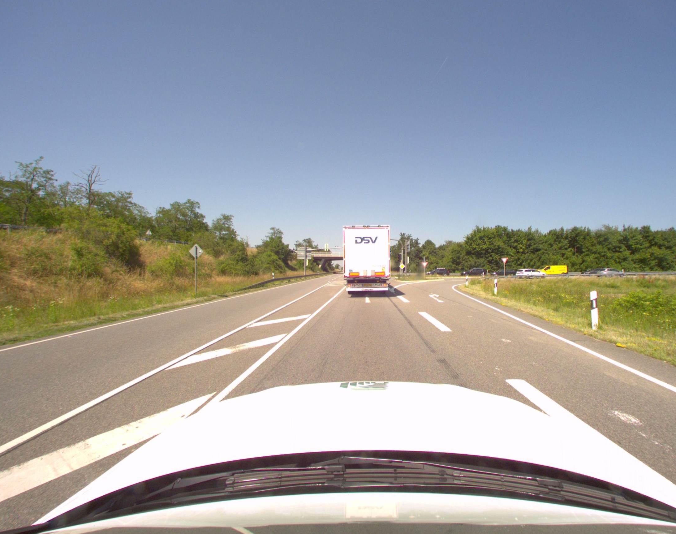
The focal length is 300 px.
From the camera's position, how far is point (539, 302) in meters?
13.6

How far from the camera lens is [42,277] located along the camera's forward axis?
51.2 ft

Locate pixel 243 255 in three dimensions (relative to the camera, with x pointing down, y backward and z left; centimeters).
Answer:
(-147, -3940, 1193)

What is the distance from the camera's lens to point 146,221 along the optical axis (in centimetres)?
5335

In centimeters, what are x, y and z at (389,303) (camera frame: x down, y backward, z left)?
(157, -1288, -230)

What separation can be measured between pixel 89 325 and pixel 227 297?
8534 millimetres

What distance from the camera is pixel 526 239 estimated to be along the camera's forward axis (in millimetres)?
57142

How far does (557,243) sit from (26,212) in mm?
80381

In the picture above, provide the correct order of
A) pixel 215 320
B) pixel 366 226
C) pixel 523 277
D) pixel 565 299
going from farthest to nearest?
pixel 523 277 > pixel 366 226 > pixel 565 299 > pixel 215 320

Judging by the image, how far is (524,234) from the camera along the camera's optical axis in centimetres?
5893

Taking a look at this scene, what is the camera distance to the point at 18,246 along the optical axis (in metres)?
15.8

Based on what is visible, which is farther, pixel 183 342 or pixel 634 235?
pixel 634 235

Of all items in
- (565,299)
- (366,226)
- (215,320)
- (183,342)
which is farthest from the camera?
(366,226)

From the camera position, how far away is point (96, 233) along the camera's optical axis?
812 inches

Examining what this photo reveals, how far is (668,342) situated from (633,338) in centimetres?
63

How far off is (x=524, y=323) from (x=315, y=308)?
700 centimetres

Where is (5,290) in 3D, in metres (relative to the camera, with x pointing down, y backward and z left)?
(0.89, -12.53, 12.66)

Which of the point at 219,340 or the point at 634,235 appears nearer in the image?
the point at 219,340

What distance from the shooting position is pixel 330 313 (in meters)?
10.2

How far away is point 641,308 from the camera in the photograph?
945 cm

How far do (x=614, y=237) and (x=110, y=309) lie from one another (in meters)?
83.7

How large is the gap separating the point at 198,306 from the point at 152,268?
1019 centimetres

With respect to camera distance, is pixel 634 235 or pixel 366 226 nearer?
pixel 366 226
